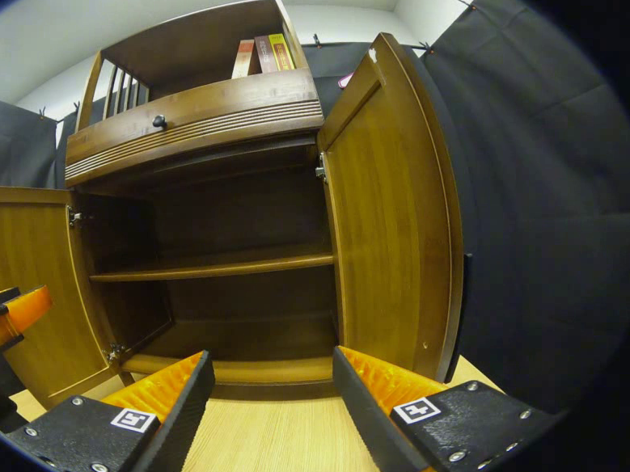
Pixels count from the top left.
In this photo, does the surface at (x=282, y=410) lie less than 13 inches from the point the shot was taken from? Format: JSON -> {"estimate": false}
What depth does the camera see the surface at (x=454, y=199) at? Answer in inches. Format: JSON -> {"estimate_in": 5.0}
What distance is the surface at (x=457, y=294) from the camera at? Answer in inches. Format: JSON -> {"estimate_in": 5.2}
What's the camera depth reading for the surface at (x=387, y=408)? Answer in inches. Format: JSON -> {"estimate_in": 3.3}
